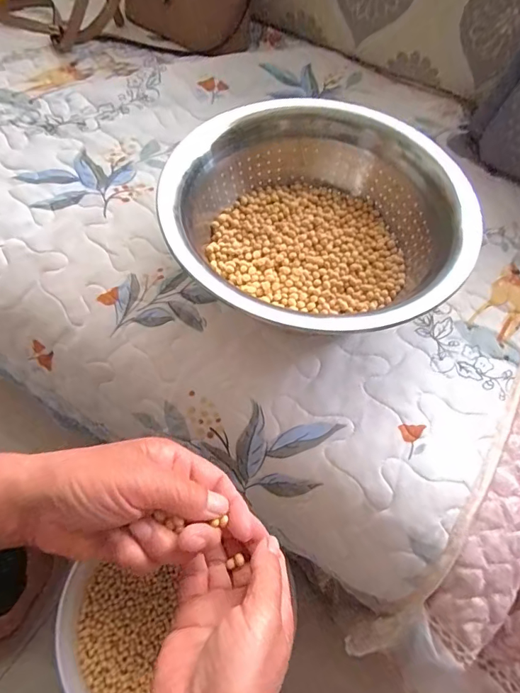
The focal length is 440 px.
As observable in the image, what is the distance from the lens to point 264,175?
45.4cm

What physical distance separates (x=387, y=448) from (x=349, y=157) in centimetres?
28.9

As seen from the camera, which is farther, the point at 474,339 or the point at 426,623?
the point at 474,339

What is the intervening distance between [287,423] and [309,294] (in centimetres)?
11.5

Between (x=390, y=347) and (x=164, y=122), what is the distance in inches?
15.01

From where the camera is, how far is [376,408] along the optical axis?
371 mm

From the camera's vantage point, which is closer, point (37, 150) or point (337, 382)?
point (337, 382)

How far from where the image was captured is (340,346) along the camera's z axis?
39.5cm

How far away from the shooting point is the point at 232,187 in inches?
17.31

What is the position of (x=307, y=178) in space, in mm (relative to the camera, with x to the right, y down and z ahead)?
(50, -178, 463)

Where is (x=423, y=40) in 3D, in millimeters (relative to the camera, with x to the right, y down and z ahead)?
(217, -408, 580)

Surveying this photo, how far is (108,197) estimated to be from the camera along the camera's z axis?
45.7cm

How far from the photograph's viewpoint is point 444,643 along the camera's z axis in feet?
1.154

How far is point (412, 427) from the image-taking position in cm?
36.6

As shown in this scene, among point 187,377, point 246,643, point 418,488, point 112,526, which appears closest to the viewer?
point 246,643

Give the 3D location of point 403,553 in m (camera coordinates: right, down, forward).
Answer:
(0.115, 0.166, 0.349)

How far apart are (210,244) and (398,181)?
19.3cm

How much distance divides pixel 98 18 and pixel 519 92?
536mm

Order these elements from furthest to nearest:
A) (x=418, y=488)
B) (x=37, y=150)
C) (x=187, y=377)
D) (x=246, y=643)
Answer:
(x=37, y=150)
(x=187, y=377)
(x=418, y=488)
(x=246, y=643)

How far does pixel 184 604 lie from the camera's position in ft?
0.915

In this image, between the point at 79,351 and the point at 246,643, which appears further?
the point at 79,351

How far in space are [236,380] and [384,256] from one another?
0.185 metres

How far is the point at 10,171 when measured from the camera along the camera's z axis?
0.475 m
